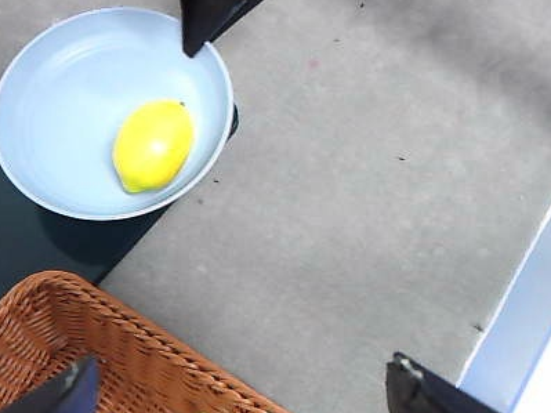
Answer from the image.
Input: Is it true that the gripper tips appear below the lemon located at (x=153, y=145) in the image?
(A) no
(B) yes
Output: (B)
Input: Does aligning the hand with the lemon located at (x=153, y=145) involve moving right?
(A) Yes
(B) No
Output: (B)
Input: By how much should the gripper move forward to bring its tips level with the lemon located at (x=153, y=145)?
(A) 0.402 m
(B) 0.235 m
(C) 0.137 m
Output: (A)
